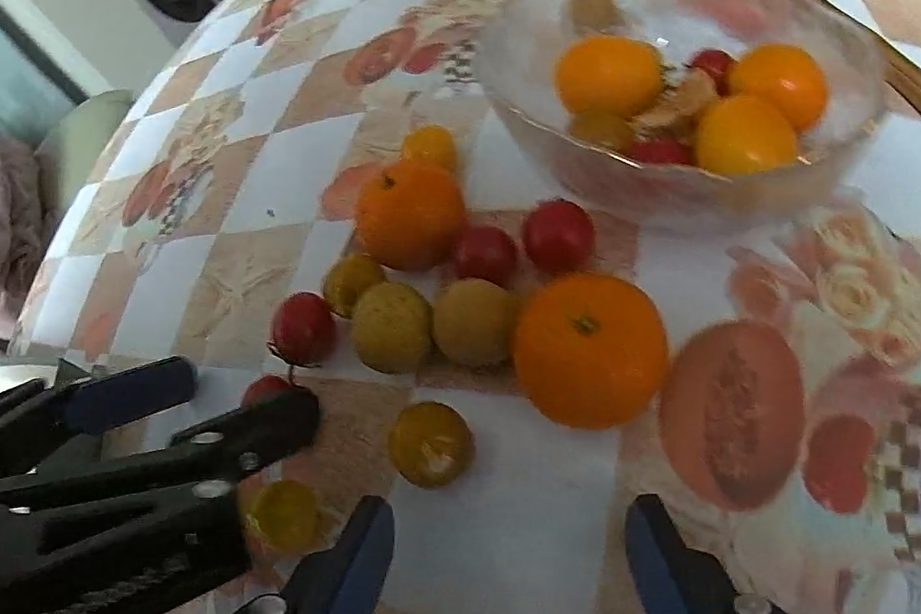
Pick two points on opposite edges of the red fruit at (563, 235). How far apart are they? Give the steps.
Physical size ≈ 2.1 cm
Edge pixels: (523, 243), (594, 229)
Size in pixels = sqrt((594 - 523)^2 + (243 - 229)^2) = 72 px
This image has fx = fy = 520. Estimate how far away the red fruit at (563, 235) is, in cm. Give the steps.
Depth = focal length * physical size / size in pixels = 520 * 2.1 / 72 = 15.2 cm
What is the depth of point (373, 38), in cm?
24.2
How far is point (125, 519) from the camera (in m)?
0.075
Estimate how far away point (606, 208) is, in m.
0.139
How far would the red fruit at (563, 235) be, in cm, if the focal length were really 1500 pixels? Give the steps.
Depth = focal length * physical size / size in pixels = 1500 * 2.1 / 72 = 43.8 cm
